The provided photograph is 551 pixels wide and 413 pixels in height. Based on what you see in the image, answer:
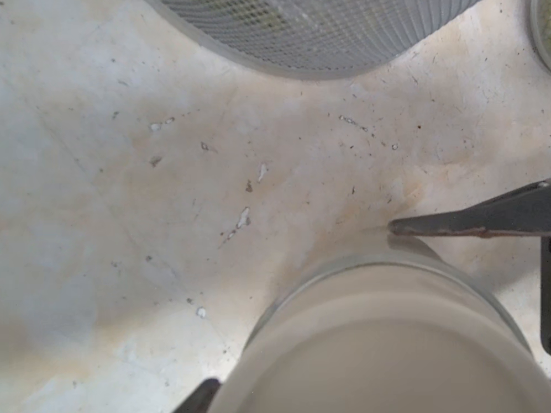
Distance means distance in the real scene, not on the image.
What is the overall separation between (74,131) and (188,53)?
0.178 feet

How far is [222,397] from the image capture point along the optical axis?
0.278 ft

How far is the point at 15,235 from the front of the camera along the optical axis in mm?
177

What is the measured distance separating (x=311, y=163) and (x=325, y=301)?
11.3cm

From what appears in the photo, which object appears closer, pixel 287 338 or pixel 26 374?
pixel 287 338

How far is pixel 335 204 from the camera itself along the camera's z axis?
0.19m

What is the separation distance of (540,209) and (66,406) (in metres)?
0.19

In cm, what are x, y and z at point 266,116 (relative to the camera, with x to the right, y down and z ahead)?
(-0.3, -4.0, 18.3)

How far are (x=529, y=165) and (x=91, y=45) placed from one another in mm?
232

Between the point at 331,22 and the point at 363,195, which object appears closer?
the point at 331,22

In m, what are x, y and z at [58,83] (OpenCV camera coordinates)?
(-0.084, -0.048, 0.176)

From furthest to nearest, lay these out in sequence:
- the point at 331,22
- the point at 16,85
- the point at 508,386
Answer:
the point at 16,85, the point at 331,22, the point at 508,386

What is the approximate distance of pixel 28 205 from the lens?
6.97 inches

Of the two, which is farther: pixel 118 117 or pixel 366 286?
pixel 118 117

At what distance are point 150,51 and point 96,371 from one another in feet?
0.42

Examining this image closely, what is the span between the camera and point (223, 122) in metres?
0.18

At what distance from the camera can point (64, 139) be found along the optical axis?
0.581 feet

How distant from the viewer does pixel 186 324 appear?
0.18 metres

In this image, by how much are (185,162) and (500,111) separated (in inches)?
6.86

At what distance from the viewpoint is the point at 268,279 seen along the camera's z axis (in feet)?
0.61

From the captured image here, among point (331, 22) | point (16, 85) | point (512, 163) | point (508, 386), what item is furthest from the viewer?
point (512, 163)

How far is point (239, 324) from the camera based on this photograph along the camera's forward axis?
185mm

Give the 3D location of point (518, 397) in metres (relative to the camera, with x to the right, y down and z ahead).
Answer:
(0.049, 0.037, 0.068)
